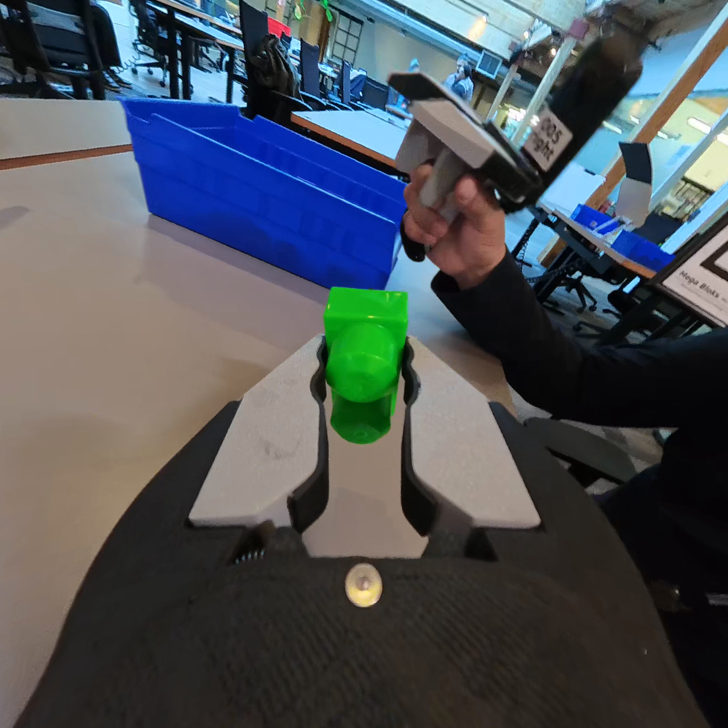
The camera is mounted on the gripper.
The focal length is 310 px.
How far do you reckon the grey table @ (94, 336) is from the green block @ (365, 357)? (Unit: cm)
About 22.3 centimeters

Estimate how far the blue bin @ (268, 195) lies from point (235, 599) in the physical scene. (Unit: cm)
About 34.5 centimeters

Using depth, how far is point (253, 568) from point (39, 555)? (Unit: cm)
About 15.5 centimeters

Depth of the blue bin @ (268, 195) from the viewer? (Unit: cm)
About 31.6 centimeters

